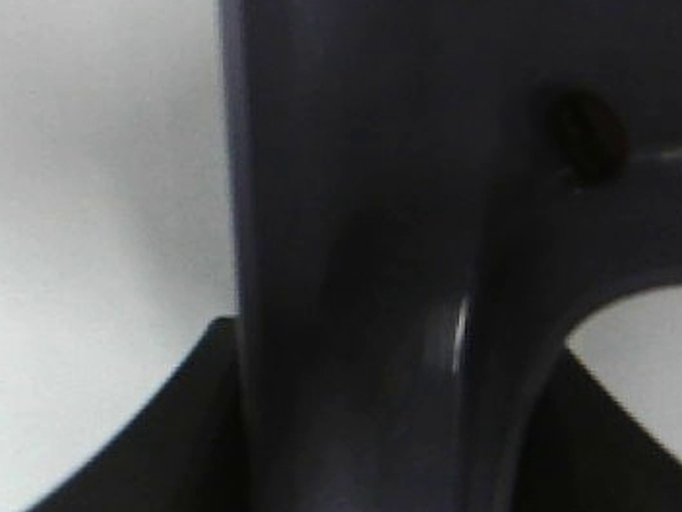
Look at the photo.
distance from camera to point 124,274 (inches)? 5.5
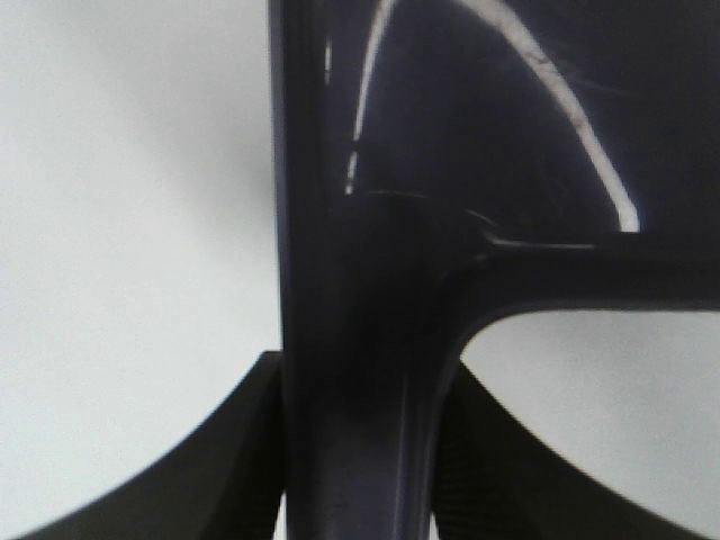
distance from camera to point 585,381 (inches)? 6.6
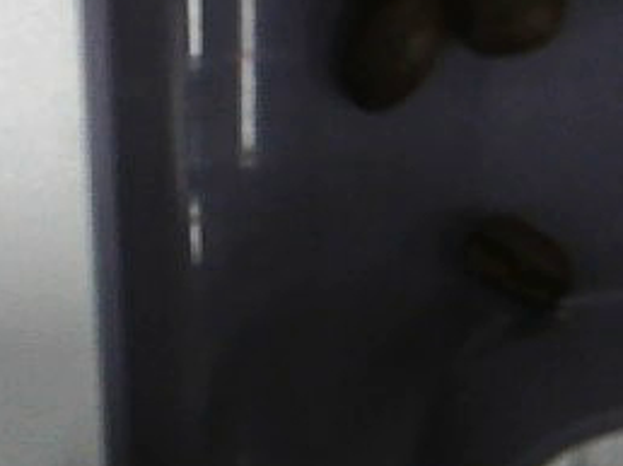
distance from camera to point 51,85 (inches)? 4.2
